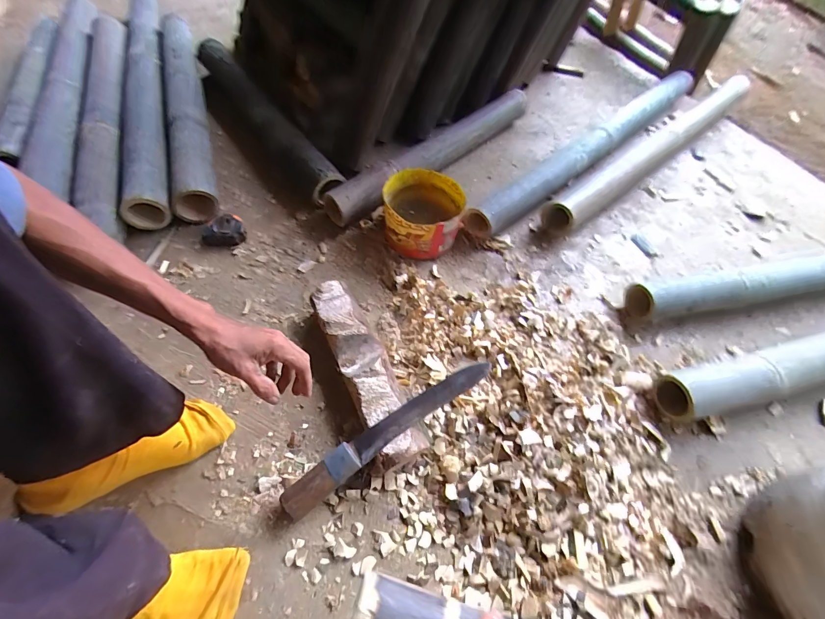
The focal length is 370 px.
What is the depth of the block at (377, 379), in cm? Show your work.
Endpoints: (336, 279), (403, 465)
Actual size ~ 31.4 cm
Apparent size = sqrt((403 - 336)**2 + (465 - 279)**2) = 198 px
Distance = focal length * actual size / apparent size = 370 * 31.4 / 198 = 58.7 cm
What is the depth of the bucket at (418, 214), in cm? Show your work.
Endpoints: (423, 169), (423, 260)
Actual size ~ 18.8 cm
Apparent size = 260 - 169 = 91 px
Distance = focal length * actual size / apparent size = 370 * 18.8 / 91 = 76.4 cm
